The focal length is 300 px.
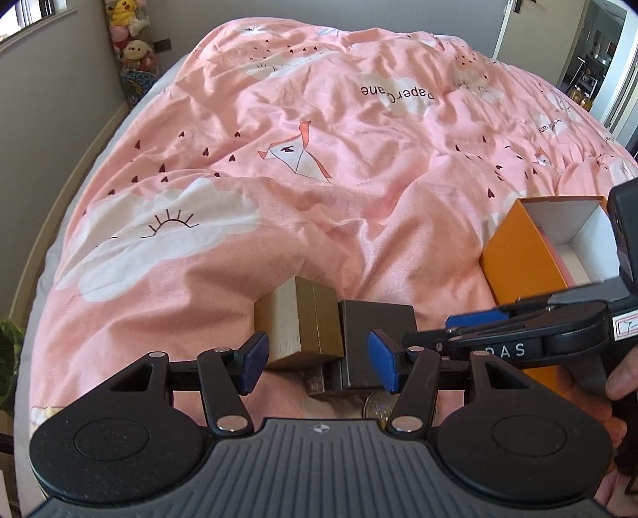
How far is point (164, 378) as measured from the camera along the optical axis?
2.99 inches

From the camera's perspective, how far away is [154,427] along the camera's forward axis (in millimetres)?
53

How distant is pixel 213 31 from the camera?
68.5cm

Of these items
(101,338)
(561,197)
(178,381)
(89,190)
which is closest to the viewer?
(178,381)

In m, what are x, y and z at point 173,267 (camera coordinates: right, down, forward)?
(-0.111, 0.001, 0.206)

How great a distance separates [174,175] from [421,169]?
33.0 centimetres

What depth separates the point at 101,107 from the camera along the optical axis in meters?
1.212

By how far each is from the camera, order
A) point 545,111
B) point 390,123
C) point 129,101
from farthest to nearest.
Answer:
point 129,101
point 545,111
point 390,123

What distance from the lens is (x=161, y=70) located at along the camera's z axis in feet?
4.877

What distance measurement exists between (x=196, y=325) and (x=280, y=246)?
0.344ft

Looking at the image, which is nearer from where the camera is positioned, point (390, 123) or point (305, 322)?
point (305, 322)

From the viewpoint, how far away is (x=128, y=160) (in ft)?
1.132

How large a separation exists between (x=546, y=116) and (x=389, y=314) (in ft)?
2.727

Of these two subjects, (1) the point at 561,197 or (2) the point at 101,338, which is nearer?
(2) the point at 101,338

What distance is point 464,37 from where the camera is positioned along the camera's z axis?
1393 mm

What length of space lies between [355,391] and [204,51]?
34.27 inches

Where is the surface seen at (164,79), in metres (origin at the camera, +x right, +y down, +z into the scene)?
(-0.482, -0.579, 0.696)

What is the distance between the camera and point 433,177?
0.349 m

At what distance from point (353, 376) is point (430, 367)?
126mm

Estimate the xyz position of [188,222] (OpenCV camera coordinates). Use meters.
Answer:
(-0.127, -0.042, 0.266)

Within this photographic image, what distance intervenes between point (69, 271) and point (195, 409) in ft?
0.637

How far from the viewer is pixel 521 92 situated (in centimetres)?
67.8

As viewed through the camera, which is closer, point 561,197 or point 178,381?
point 178,381
